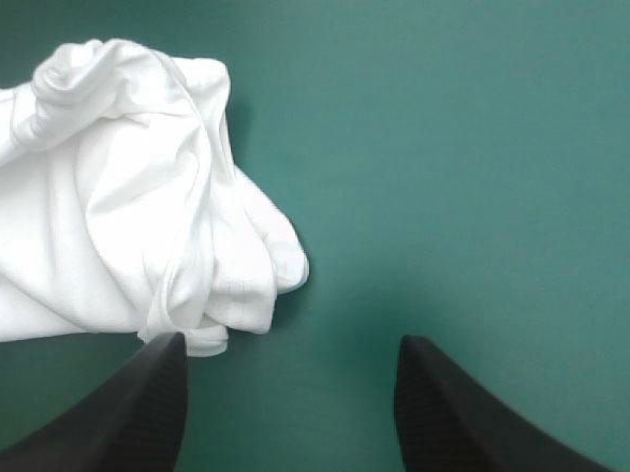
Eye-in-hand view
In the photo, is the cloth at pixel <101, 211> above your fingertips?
Yes
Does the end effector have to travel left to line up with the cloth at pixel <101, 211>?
Yes
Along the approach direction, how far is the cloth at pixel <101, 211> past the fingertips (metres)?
0.14 m
